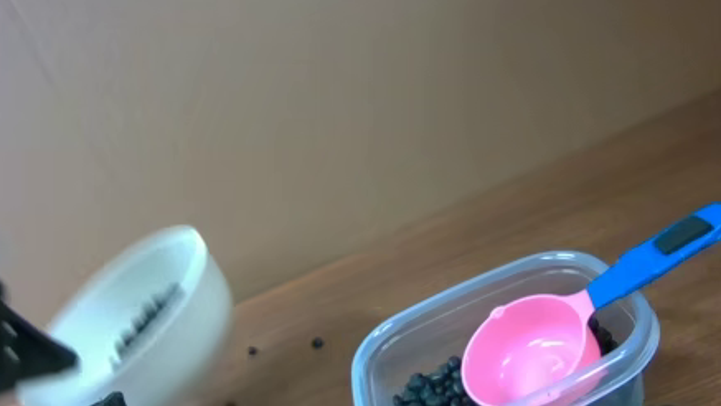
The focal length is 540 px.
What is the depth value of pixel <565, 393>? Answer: Approximately 23.3 cm.
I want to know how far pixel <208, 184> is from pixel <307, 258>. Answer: Approximately 14.1 cm.
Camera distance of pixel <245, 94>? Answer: Approximately 57.6 cm.
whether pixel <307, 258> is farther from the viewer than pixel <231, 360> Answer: Yes.
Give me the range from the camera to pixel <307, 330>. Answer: Approximately 51.7 cm.
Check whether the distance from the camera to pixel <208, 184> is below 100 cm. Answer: Yes.
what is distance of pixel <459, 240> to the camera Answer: Approximately 55.4 cm.
